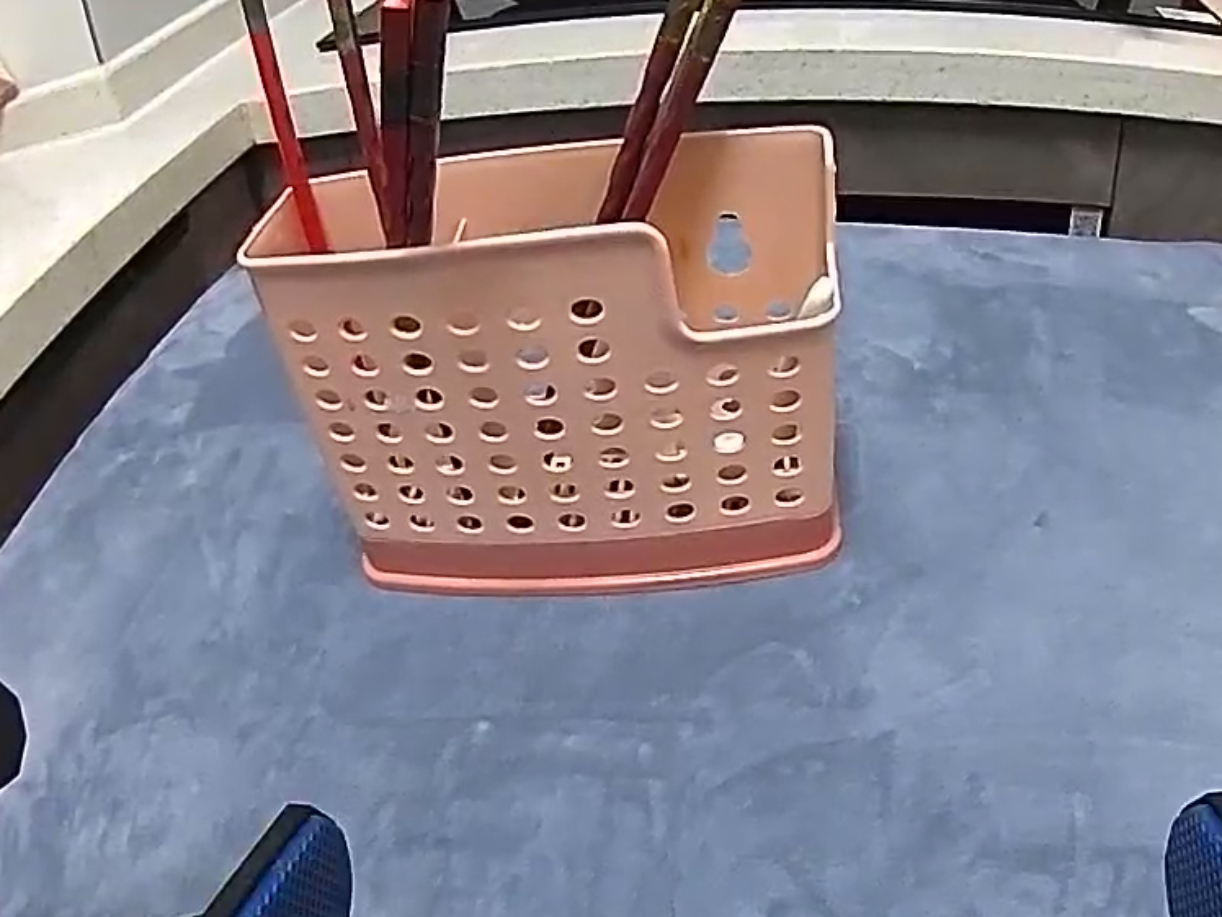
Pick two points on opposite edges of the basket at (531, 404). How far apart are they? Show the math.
Physical size ≈ 15.7 cm
Edges: (531, 147), (567, 591)
Apparent size = √((567 − 531)² + (591 − 147)²) = 445 px
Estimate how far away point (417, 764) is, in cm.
31.6
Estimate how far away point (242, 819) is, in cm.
30.1
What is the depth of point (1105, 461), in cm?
40.1
